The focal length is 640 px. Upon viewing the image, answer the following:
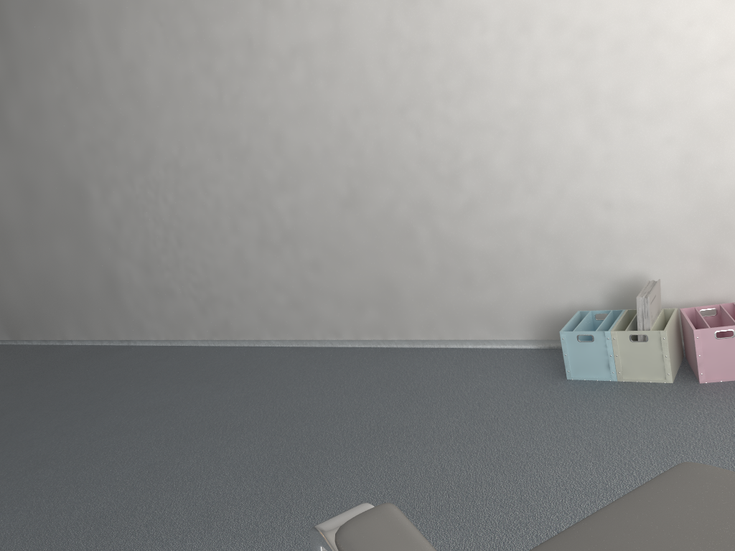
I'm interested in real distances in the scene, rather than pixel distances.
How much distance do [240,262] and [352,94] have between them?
1276 millimetres

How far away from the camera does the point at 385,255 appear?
10.3ft

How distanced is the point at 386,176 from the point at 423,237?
34 centimetres

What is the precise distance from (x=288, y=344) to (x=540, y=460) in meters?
2.03

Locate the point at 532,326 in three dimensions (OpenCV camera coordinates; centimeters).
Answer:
(73, 22, 282)

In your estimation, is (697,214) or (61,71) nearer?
(697,214)

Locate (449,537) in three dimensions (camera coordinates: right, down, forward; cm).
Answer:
(21, 67, 164)

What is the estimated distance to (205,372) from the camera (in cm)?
352

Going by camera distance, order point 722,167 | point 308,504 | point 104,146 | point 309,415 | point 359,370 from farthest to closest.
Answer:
point 104,146 > point 359,370 > point 309,415 > point 722,167 > point 308,504

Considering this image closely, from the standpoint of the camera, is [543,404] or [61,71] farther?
[61,71]

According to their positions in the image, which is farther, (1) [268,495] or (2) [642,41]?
(2) [642,41]

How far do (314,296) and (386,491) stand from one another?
5.59ft

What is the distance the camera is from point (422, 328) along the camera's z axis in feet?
10.4

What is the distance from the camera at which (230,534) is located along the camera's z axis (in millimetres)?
1870

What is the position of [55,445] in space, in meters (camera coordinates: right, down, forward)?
(-1.43, 0.78, 2.92)

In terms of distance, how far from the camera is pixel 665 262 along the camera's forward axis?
2437mm

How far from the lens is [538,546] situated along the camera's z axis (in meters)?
0.72

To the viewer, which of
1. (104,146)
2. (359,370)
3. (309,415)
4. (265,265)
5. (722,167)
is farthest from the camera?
(104,146)

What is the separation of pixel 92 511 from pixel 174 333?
2178 millimetres

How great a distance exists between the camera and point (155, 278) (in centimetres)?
425

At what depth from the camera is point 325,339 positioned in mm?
3542

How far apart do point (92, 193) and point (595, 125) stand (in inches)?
133

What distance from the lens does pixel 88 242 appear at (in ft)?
15.0
